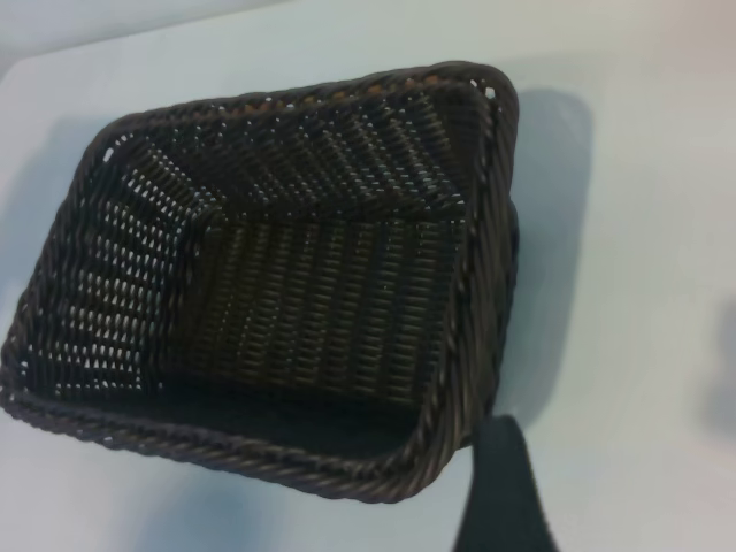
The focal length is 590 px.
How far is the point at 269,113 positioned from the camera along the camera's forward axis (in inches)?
12.69

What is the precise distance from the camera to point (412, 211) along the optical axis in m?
0.36

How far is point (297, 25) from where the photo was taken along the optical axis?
0.47m

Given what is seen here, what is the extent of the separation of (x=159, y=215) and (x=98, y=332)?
86 millimetres

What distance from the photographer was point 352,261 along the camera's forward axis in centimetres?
37.0

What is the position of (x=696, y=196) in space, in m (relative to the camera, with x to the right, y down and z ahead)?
(0.172, -0.035, 0.315)

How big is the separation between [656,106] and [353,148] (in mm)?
179

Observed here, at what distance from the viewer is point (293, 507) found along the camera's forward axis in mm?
326

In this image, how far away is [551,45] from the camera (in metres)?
0.39

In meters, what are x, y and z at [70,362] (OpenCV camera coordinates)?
(-0.176, 0.058, 0.348)

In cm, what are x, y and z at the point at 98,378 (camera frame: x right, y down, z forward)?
(-16.5, 7.0, 36.0)

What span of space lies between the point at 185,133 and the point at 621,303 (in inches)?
10.34

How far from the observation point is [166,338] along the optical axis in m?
0.40

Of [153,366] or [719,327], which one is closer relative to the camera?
[719,327]

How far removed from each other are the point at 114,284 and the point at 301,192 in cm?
13.2

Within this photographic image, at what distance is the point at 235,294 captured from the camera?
1.293 feet

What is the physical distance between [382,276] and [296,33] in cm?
23.1

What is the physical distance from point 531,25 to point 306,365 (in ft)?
0.90

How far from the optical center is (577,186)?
1.131 ft
